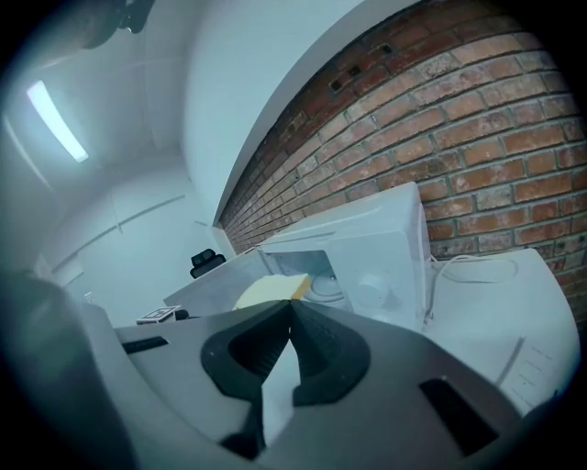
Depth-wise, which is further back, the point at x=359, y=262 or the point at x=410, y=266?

The point at x=359, y=262.

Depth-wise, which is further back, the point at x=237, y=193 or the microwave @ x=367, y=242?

The point at x=237, y=193.

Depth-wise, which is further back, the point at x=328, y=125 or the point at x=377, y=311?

The point at x=328, y=125.

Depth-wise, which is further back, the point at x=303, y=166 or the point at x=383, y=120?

The point at x=303, y=166.

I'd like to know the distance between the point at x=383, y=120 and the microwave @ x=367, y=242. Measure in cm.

Approx. 38.0 centimeters.

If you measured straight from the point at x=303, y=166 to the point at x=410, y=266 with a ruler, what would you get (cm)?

Approx. 53.9 centimeters.

